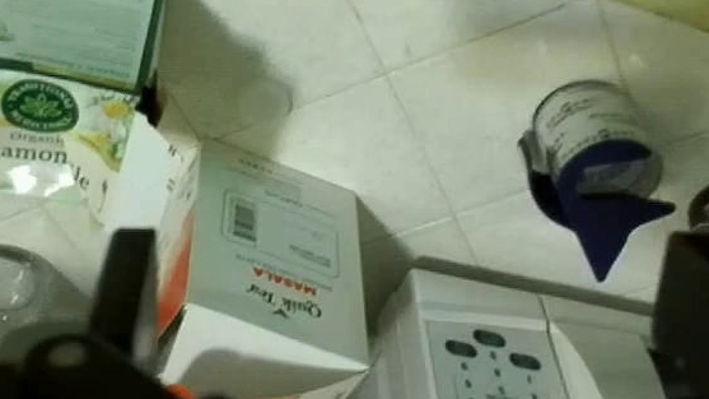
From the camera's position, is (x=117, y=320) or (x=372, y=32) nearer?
(x=117, y=320)

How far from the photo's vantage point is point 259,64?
477 mm

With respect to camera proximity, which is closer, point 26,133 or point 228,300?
point 26,133

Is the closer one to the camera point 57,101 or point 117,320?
point 117,320

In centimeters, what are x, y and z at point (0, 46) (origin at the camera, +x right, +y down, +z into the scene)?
(-13.8, -6.0, 35.0)

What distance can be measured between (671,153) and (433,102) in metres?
0.14

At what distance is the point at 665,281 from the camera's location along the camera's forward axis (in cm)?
16.7

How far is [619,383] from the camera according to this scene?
524 millimetres

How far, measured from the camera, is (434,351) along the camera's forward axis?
518mm

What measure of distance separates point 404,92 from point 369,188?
6.8 cm

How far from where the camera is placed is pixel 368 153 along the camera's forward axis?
0.52m

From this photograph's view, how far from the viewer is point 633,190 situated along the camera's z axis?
1.595 feet

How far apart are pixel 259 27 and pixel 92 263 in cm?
19.7

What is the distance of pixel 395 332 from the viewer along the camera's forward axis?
562mm

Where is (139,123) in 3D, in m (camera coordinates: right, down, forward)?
(-0.082, -0.029, 0.347)

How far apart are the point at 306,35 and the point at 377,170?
3.85 inches

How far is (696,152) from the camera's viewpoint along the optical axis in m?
0.54

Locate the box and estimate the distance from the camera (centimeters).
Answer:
(65, 19), 37.7 centimeters
